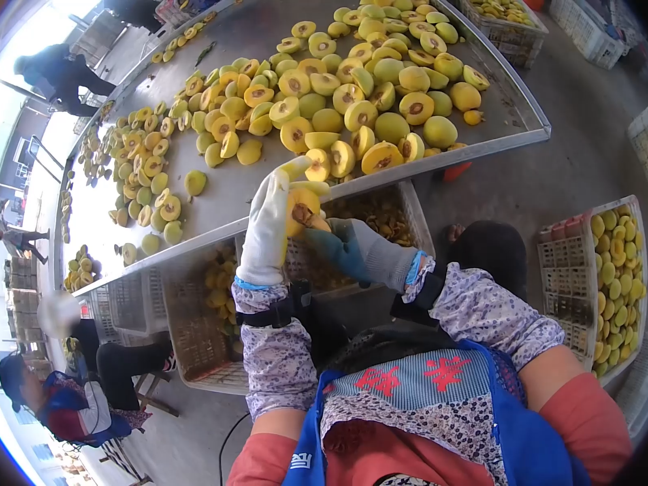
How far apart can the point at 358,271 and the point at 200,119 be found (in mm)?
501

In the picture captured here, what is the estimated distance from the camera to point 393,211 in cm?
67.9

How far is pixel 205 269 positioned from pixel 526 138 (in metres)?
0.975

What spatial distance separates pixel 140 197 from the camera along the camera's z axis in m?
0.540

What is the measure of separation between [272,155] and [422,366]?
432 millimetres

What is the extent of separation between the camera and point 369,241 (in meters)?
0.295

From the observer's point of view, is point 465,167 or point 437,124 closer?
point 437,124

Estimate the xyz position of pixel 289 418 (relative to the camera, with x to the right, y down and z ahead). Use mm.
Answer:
(-40, 211, 243)

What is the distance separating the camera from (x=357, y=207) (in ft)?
2.314

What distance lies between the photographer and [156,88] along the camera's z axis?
0.659 m

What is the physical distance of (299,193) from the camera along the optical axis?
315 mm

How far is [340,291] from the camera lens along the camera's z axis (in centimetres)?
51.8

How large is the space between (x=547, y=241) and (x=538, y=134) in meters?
0.431

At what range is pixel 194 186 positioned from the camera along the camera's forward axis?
0.488m

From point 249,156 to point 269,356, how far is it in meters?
0.364

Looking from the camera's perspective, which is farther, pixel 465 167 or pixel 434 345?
pixel 465 167

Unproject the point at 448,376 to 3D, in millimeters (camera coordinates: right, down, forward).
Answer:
(128, 139, 207)

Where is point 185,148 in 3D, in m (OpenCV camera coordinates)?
(-0.360, -0.242, 0.539)

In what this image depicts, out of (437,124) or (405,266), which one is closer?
(405,266)

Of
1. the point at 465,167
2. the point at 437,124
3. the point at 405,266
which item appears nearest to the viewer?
the point at 405,266

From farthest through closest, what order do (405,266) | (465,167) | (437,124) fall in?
1. (465,167)
2. (437,124)
3. (405,266)

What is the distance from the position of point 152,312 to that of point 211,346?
0.253 meters

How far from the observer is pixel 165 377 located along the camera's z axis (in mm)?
960
